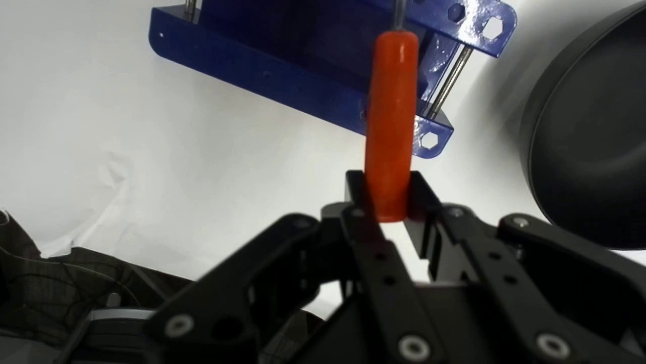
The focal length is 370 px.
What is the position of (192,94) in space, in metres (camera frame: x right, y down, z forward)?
(-0.110, -0.074, 0.309)

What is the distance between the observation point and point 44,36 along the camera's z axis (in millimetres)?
297

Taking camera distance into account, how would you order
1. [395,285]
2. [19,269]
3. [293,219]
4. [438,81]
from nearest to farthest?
[395,285] < [293,219] < [438,81] < [19,269]

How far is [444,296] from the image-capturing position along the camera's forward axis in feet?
0.30

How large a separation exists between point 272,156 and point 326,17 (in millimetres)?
125

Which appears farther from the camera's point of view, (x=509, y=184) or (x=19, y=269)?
(x=19, y=269)

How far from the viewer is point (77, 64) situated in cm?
30.6

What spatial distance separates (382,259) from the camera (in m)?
0.10

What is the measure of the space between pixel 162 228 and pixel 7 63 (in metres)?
0.19

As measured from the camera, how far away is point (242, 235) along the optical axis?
0.38m

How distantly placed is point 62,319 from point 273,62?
1.76 m

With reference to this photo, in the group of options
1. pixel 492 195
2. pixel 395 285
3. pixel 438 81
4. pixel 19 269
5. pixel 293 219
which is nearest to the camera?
pixel 395 285

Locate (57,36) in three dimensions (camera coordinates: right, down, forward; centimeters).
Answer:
(-21.3, -11.8, 29.6)

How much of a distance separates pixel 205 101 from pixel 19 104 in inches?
6.65

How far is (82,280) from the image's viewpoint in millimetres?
1406

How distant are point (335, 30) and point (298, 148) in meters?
0.10

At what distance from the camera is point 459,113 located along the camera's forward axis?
0.29 metres

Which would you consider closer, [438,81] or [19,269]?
[438,81]

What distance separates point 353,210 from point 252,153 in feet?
0.71

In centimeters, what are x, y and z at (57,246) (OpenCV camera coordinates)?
(-26.6, 6.3, 36.8)

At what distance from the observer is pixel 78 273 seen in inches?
54.82

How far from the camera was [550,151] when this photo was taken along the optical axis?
0.29 m

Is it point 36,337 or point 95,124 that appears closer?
point 95,124
